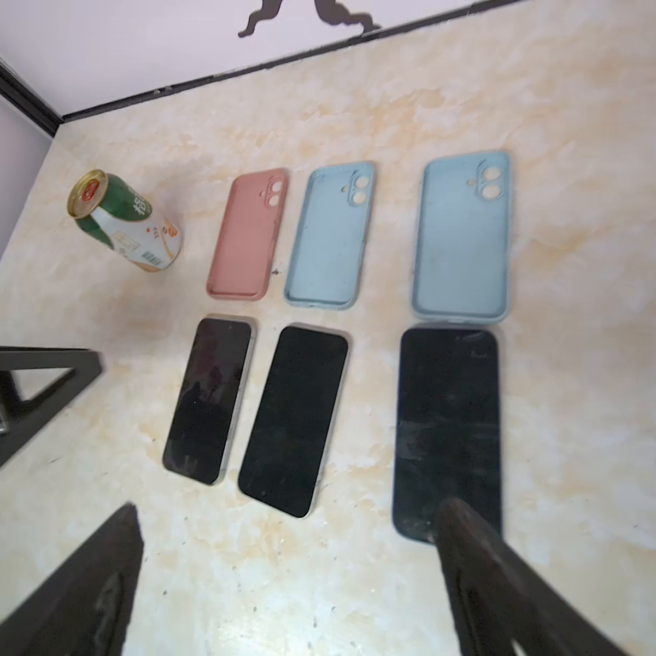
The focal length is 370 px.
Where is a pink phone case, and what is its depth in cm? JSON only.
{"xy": [239, 274], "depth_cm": 41.1}
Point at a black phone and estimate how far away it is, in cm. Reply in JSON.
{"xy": [447, 433], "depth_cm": 27.1}
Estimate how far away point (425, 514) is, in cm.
26.1
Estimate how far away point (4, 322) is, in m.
0.565
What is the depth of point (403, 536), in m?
0.262
